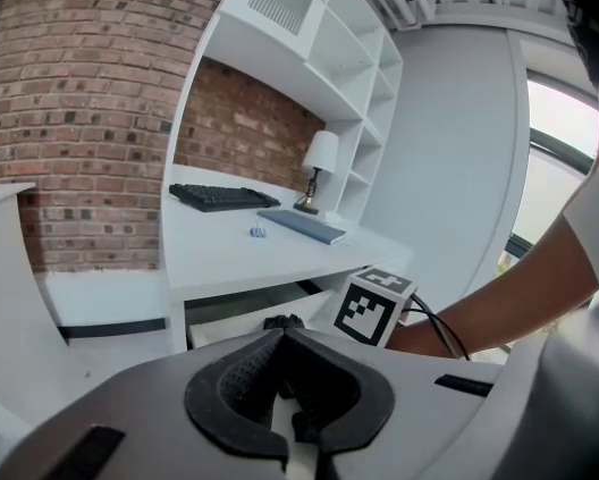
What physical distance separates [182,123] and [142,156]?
0.648 feet

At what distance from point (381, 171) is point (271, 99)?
834 mm

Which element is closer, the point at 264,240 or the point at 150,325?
the point at 264,240

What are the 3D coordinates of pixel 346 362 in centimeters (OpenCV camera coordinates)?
(2.2, 5.3, 6.5)

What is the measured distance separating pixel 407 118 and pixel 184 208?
4.731ft

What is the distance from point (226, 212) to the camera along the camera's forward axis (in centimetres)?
37.3

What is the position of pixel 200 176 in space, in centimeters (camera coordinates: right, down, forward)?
(-37.3, -24.8, 57.0)

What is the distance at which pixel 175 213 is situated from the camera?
0.849 ft

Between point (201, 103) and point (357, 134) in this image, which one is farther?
point (357, 134)

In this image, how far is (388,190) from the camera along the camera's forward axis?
1089mm

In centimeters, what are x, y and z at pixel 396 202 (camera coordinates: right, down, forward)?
(64.2, -24.7, 106.7)

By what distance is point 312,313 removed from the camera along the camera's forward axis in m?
0.402

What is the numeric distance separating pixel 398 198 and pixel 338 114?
25.62 inches

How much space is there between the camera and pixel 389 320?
0.440 ft

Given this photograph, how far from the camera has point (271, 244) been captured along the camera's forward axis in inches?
10.65

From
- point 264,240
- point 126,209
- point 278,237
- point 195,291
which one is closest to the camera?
point 195,291

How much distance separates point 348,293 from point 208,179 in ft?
2.146

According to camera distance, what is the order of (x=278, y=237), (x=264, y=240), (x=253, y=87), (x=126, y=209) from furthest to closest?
(x=253, y=87), (x=126, y=209), (x=278, y=237), (x=264, y=240)

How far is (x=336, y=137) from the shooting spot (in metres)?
0.726

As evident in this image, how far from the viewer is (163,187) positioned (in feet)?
1.096

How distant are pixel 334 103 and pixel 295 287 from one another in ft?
2.541

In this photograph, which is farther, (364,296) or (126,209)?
(126,209)

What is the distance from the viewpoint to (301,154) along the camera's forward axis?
934mm
